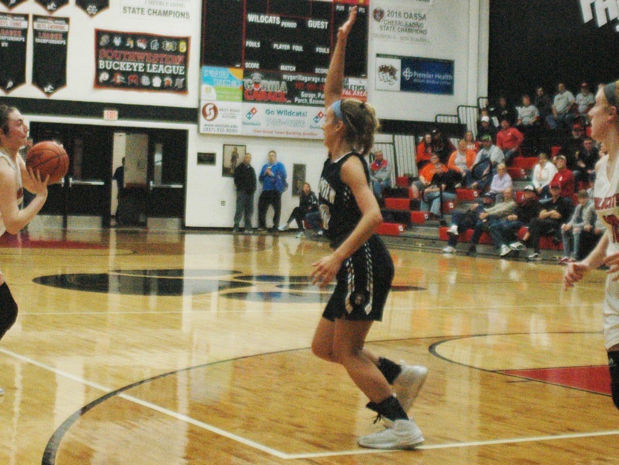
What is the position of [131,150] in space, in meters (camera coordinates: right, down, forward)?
(-4.16, -1.92, 21.23)

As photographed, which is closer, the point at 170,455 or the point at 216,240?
the point at 170,455

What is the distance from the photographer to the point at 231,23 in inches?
809

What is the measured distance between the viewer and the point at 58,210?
65.3 ft

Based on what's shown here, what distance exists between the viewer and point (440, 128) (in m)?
22.0

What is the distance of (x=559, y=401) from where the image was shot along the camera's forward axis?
4.79 meters

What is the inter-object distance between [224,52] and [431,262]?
896cm

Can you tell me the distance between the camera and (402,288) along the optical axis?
1014 cm

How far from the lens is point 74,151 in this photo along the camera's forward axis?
786 inches

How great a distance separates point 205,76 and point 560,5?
815 cm

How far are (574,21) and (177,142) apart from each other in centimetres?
931

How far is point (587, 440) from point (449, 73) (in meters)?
19.1

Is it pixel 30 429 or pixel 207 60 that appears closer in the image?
pixel 30 429

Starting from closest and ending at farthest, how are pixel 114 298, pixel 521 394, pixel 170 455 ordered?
pixel 170 455, pixel 521 394, pixel 114 298

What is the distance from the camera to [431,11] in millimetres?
22099

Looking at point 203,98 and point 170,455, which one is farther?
point 203,98

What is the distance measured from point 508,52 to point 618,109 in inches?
762

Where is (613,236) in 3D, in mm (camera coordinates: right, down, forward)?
(1153, 17, 3396)

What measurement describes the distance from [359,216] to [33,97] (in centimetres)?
1682

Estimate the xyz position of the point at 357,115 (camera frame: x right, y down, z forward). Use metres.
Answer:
(0.20, -0.50, 3.81)

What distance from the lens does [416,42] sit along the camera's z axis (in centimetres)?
2198

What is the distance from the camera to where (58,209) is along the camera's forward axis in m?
19.9

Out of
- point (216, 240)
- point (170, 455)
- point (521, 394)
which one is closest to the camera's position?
point (170, 455)
